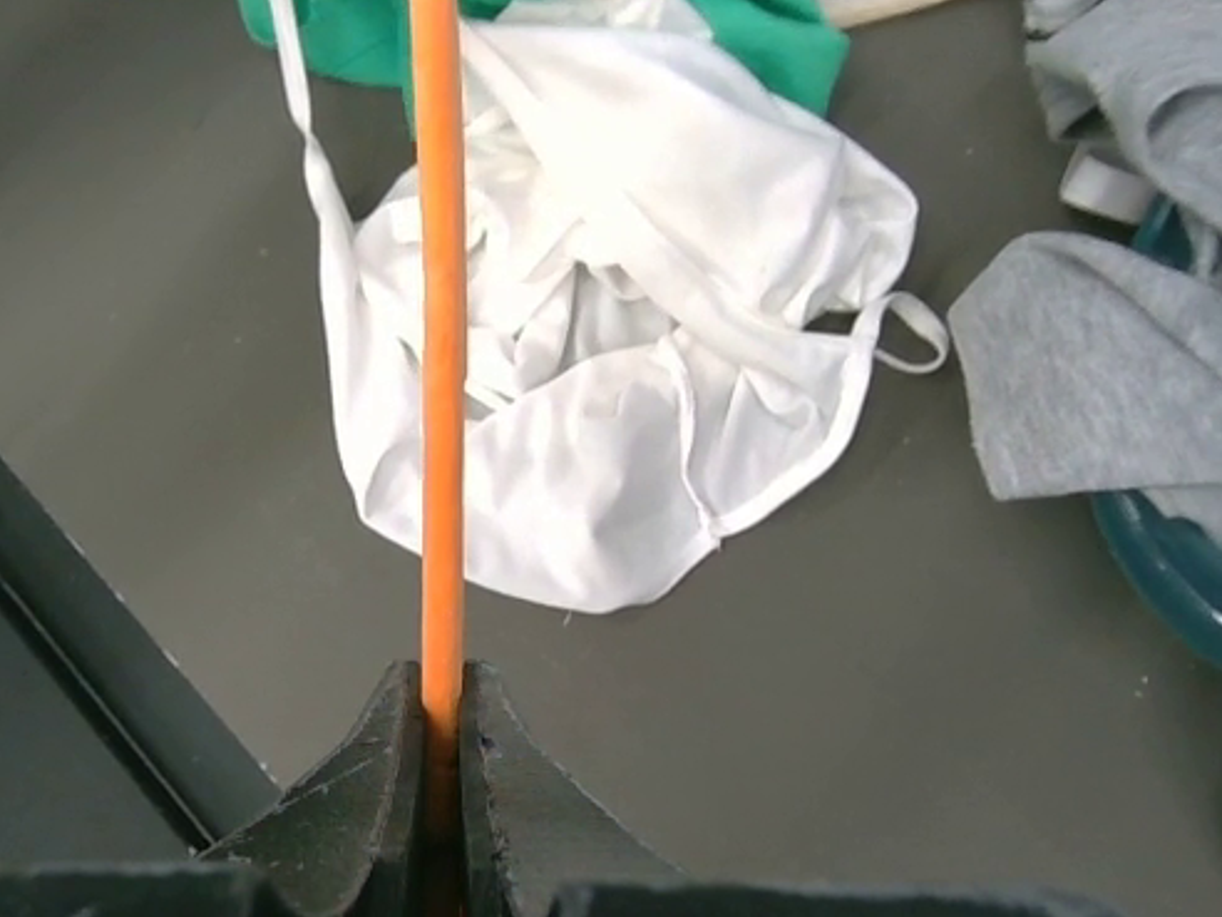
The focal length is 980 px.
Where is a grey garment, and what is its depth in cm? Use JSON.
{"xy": [1113, 371], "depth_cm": 24.8}
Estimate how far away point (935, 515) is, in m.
0.34
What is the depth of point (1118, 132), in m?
0.25
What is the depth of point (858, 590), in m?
0.34
